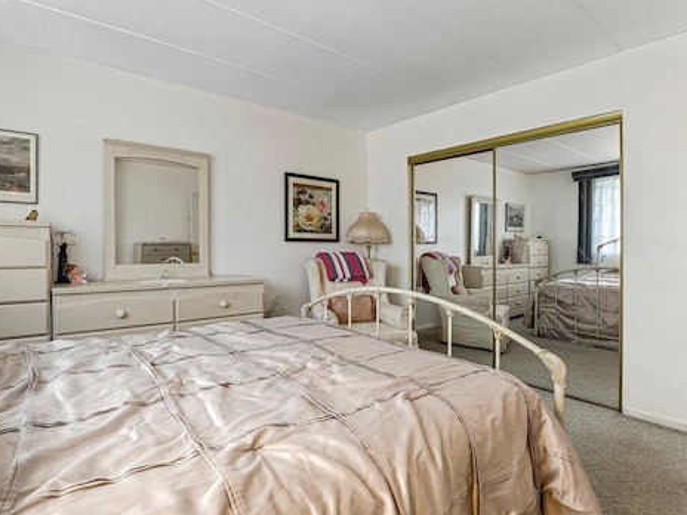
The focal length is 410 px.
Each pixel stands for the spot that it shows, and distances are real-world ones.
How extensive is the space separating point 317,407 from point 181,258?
2.55 m

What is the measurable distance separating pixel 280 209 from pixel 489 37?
2212 millimetres

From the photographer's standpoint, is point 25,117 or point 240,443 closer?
point 240,443

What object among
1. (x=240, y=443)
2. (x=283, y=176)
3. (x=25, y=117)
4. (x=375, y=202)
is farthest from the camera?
(x=375, y=202)

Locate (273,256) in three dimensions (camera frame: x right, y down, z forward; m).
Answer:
(-0.68, -0.01, 3.88)

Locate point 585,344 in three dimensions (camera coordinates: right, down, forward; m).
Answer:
(1.80, 0.65, 3.19)

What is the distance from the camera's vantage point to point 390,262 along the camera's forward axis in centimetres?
453

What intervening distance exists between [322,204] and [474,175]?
59.3 inches

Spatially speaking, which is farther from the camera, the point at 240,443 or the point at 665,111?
the point at 665,111

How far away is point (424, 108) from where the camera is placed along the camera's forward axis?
3935 mm

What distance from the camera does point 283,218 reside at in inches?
156

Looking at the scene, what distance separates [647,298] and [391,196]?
242 centimetres

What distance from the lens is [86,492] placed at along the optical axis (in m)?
0.70

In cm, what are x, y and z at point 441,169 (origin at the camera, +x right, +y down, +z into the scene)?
(94, -86, 404)

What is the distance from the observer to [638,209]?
2816 mm

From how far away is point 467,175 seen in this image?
3.83 metres

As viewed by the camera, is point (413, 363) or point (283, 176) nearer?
point (413, 363)

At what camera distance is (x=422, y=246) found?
428cm

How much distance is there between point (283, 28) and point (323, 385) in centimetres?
215

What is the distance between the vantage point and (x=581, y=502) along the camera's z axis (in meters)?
1.23

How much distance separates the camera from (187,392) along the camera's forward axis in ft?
4.01

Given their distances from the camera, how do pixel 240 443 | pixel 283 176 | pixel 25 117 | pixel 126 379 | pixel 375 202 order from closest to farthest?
pixel 240 443, pixel 126 379, pixel 25 117, pixel 283 176, pixel 375 202

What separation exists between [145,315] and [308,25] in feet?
6.96
